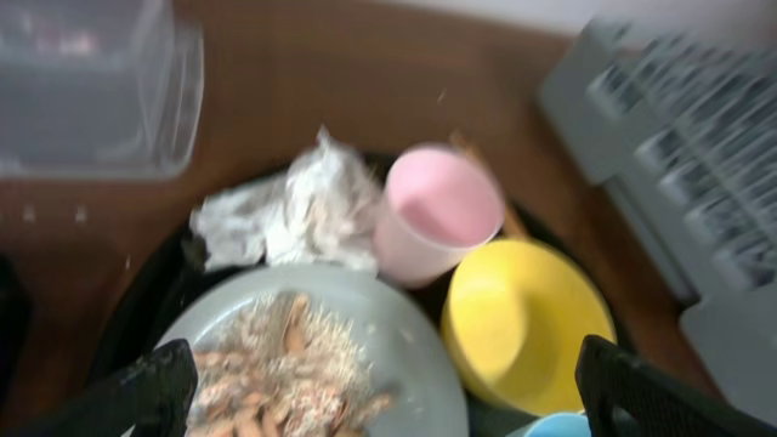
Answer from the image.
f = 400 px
(1) To get the pink cup closer to the gripper, should someone slide it right or left in the camera image?
A. right
B. left
Solution: B
(2) If a wipe transition reveals the image starting from the right edge, is the gripper revealed after or before the pink cup?
A. after
B. before
Solution: A
